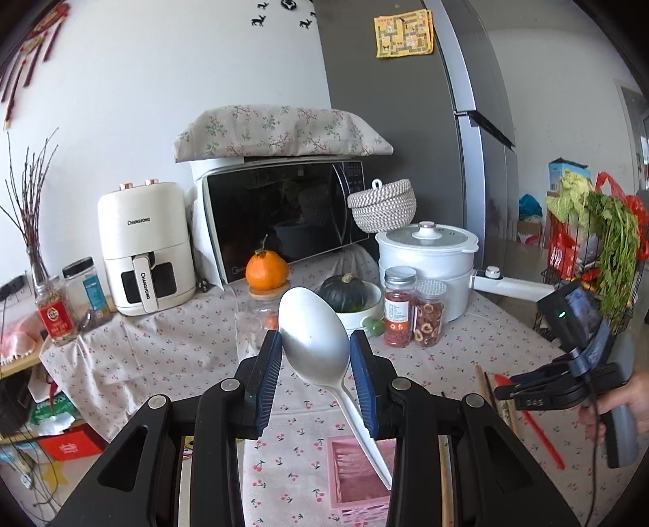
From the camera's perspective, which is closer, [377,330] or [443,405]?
[443,405]

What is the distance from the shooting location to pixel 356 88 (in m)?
0.78

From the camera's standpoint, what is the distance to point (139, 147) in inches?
22.36

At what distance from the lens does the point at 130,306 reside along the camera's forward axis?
1.478 ft

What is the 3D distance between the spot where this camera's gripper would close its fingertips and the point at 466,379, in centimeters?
35.9

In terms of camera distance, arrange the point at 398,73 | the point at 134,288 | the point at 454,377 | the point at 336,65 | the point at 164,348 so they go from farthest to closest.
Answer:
the point at 336,65
the point at 398,73
the point at 164,348
the point at 134,288
the point at 454,377

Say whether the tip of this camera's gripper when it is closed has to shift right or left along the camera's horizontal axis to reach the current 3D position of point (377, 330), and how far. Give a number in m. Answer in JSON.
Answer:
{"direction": "right", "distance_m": 0.106}

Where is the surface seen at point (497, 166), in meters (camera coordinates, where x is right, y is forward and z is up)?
(0.647, 0.661, 0.388)

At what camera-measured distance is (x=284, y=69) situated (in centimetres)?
77.4

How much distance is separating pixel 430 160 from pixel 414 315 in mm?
537

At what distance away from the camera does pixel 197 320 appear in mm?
545

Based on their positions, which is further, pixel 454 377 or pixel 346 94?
pixel 346 94

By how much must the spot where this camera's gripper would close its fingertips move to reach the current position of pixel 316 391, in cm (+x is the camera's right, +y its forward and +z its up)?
(-0.2, 24.6, -15.9)

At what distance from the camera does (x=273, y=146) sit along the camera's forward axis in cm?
49.6

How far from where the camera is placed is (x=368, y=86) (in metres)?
0.73

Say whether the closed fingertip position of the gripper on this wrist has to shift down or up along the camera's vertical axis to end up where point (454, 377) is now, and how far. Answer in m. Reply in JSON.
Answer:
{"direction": "down", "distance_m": 0.143}

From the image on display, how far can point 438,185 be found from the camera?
68.8 cm

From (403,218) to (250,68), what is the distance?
32.59 inches

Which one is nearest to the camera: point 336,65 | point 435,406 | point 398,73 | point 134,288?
point 435,406

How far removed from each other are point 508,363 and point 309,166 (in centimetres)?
62.6

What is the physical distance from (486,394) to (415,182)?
684 mm

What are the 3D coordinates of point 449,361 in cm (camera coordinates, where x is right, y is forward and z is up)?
(24.2, 38.9, -16.1)

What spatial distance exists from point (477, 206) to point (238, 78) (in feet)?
3.08

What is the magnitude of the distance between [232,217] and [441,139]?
2.120 feet

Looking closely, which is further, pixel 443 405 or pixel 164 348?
pixel 164 348

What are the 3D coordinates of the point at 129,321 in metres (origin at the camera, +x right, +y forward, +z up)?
(-0.431, 0.446, -0.109)

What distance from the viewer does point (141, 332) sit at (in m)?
0.45
